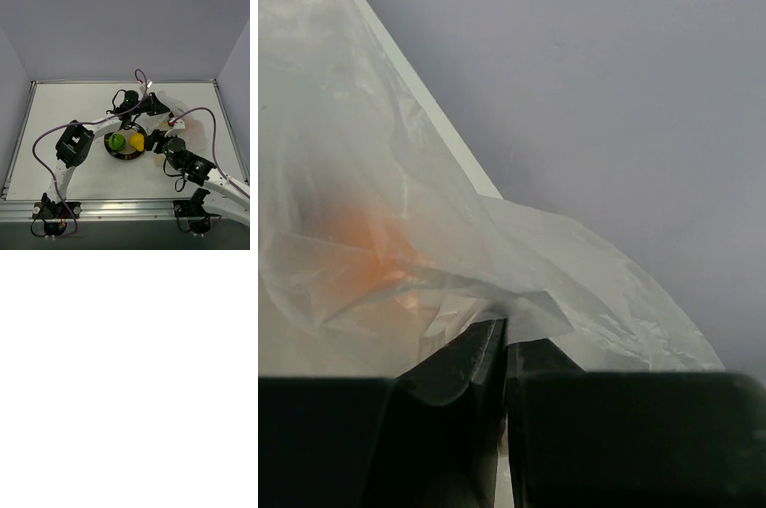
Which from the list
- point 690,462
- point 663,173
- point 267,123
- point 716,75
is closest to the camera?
point 690,462

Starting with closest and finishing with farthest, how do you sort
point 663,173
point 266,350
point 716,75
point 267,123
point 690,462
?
point 690,462 → point 266,350 → point 267,123 → point 716,75 → point 663,173

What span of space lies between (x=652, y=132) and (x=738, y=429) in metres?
0.504

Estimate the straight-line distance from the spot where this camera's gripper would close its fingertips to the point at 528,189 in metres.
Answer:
0.442

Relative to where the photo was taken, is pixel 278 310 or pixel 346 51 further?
pixel 346 51

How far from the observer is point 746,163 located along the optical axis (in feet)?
1.576

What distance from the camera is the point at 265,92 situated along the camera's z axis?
14.04 inches

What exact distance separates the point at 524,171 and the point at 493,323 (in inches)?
18.02

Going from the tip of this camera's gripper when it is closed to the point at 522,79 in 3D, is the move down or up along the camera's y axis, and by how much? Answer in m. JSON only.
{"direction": "up", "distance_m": 0.223}

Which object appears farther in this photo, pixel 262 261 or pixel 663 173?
pixel 663 173

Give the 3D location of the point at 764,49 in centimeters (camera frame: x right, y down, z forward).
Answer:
(25.4, -20.5, 40.6)

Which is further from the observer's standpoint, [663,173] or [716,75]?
[663,173]

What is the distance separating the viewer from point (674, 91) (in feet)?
1.479

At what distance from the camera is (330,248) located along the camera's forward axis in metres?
0.333

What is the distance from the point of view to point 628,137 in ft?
1.628

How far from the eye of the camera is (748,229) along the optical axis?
531 millimetres

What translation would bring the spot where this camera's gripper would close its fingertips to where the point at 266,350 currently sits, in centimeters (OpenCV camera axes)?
(-17.0, 4.8, 14.1)

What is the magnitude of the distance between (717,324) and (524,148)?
0.411 meters

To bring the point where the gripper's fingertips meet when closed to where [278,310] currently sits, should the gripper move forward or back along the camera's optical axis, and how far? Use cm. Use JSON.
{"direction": "forward", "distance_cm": 15.3}

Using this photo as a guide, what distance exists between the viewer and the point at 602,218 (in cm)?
57.7

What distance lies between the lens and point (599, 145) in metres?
0.512

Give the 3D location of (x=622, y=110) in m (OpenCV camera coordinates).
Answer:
(0.129, -0.167, 0.478)

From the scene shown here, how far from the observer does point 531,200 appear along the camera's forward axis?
0.586 m

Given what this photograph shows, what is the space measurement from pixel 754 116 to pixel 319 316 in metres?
0.476

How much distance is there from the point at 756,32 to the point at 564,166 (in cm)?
24.6

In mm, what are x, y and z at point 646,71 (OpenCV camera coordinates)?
(146, -199, 446)

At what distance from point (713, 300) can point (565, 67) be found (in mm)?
404
